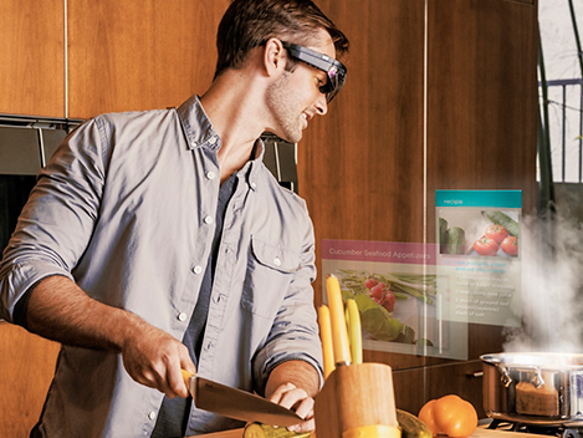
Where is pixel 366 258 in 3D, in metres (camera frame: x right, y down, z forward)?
(0.27, 0.14, 3.17)

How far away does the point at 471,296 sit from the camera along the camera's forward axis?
10.9ft

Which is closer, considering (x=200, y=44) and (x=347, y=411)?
(x=347, y=411)

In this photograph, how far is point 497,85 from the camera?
11.6 feet

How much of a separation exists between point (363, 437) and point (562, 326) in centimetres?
316

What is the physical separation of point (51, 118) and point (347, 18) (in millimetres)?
1213

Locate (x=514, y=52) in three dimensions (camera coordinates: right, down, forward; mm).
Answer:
(892, -665, 3563)

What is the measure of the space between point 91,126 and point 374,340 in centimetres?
201

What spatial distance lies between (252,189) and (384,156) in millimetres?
1795

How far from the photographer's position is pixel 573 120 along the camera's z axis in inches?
138

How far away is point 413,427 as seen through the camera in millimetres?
1090

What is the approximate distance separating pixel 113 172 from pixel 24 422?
1.17 meters

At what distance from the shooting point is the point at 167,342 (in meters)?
1.07

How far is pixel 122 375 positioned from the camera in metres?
1.32

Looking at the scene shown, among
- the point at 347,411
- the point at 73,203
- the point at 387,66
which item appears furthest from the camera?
the point at 387,66

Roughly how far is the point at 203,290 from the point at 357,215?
1.78 meters

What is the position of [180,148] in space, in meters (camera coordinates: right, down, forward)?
(-0.18, -0.11, 1.42)

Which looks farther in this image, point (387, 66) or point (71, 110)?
point (387, 66)

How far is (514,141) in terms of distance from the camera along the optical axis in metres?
3.58

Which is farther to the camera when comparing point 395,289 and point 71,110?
point 395,289

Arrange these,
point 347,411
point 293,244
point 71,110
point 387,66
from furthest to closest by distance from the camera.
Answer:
point 387,66 > point 71,110 > point 293,244 > point 347,411

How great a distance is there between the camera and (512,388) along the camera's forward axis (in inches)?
49.5

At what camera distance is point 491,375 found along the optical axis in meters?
1.29
